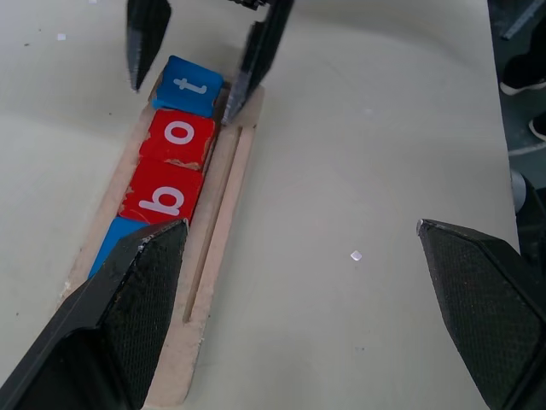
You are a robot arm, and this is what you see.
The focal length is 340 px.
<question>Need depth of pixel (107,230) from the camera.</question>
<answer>14.5 centimetres</answer>
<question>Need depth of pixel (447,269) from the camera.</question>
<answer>8.4 centimetres</answer>
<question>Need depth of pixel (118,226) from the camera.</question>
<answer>14.6 centimetres</answer>
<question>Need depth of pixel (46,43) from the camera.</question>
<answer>18.1 centimetres</answer>
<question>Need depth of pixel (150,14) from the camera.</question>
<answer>16.4 centimetres</answer>
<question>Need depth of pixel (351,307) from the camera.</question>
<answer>15.6 centimetres</answer>
